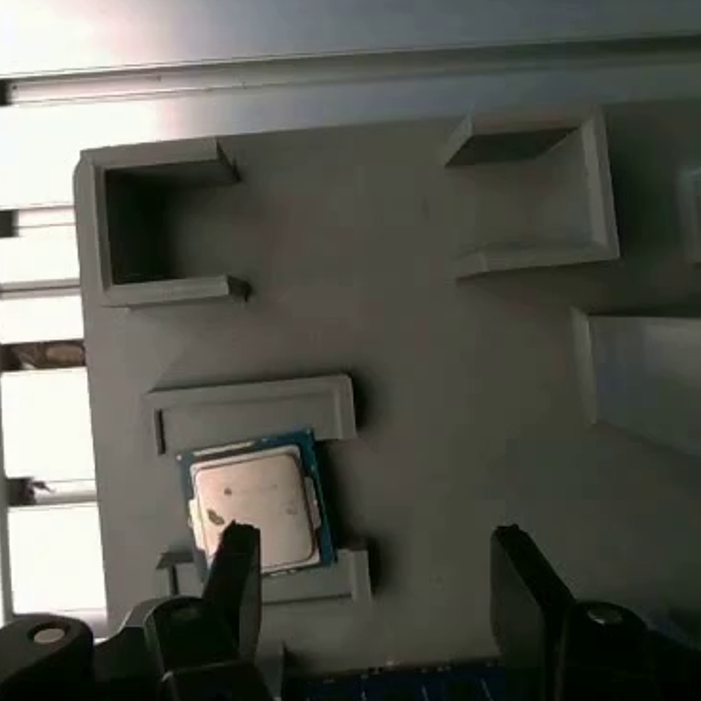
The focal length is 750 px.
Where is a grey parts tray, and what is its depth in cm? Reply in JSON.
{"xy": [346, 227], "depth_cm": 21.8}
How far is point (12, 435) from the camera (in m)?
0.223
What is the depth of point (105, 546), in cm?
21.4
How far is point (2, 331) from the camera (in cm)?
22.5
